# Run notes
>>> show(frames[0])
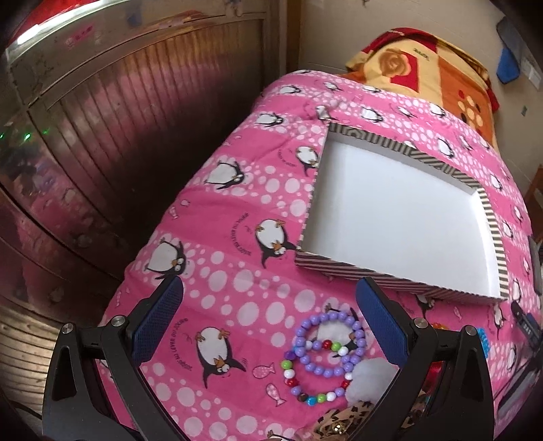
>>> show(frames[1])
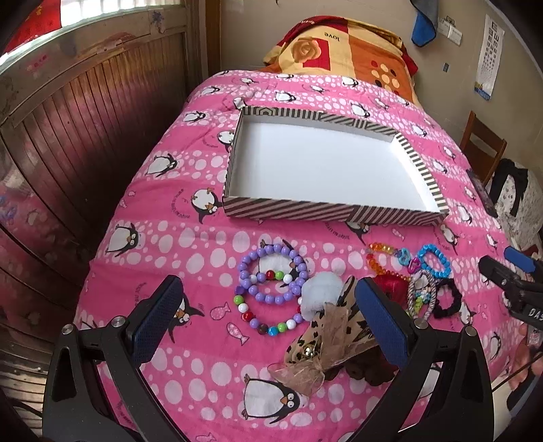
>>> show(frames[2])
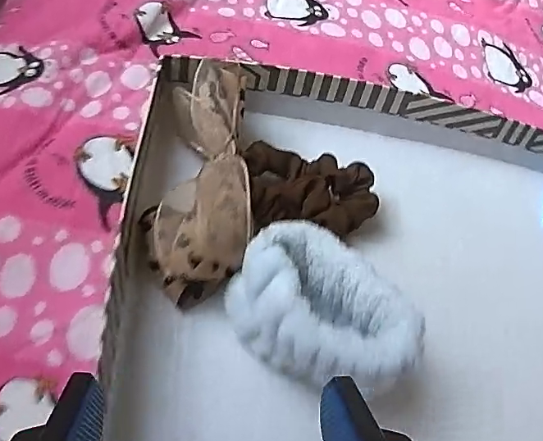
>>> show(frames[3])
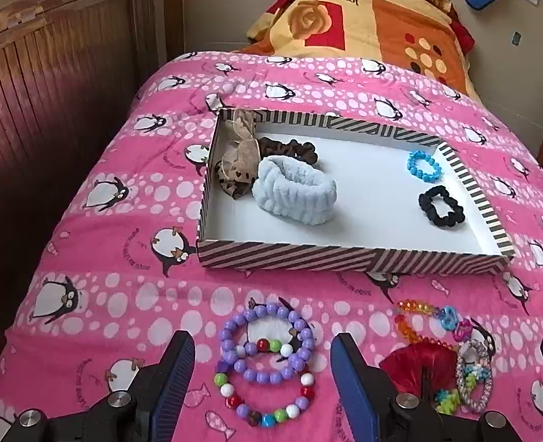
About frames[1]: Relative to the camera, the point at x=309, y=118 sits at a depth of 359mm.
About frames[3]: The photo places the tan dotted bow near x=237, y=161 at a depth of 317mm.
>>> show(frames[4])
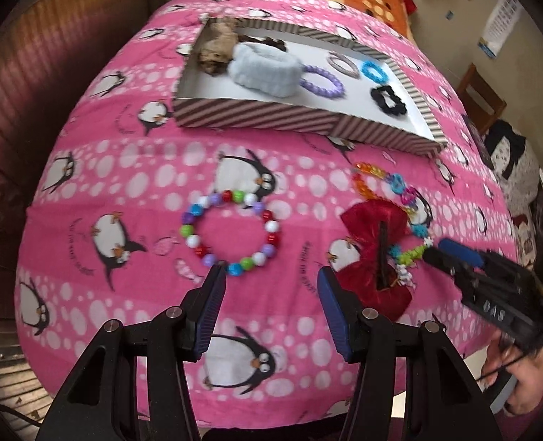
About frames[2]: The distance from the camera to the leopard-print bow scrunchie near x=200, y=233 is 202mm.
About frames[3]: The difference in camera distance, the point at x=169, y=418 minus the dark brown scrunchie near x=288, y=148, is -288mm.
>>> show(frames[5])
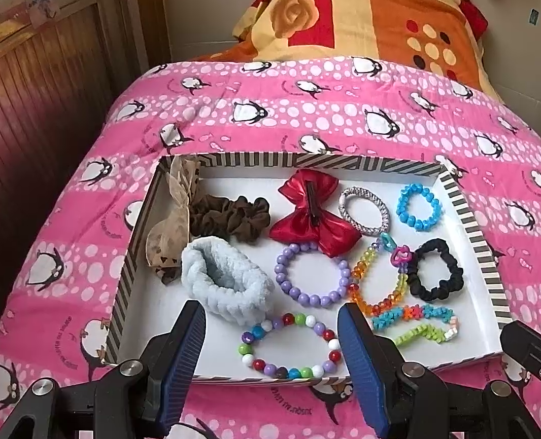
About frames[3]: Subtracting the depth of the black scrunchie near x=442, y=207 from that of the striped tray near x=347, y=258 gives -104mm.
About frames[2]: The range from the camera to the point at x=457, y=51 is 402mm.
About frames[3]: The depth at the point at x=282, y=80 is 545mm.
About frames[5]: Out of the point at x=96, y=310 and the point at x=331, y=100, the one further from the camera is the point at x=331, y=100.
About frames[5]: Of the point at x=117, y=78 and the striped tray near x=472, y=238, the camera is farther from the point at x=117, y=78.
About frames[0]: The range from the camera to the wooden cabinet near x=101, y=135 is 207mm.
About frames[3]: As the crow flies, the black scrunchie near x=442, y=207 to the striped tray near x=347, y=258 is 193mm.
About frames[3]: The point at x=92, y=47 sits 463mm from the camera.
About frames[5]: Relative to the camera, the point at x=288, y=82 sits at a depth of 484mm.
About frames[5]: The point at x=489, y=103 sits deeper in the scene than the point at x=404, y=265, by 207mm.
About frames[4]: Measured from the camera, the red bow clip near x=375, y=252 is 161mm away.
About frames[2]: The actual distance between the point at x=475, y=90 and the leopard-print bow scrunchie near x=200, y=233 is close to 293mm.
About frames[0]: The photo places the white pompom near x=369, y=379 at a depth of 115mm.
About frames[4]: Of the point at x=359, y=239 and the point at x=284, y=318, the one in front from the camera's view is the point at x=284, y=318.
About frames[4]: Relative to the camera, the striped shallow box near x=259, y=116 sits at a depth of 179mm.
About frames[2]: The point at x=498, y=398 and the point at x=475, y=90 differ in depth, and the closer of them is the point at x=498, y=398.
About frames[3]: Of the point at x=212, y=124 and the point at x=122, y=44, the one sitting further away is the point at x=122, y=44.
